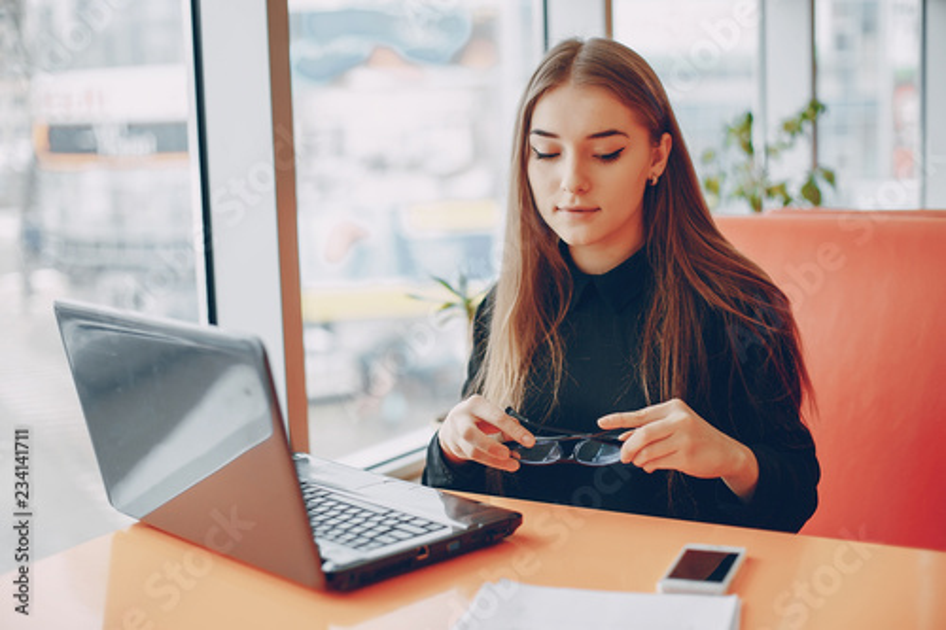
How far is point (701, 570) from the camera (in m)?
0.933
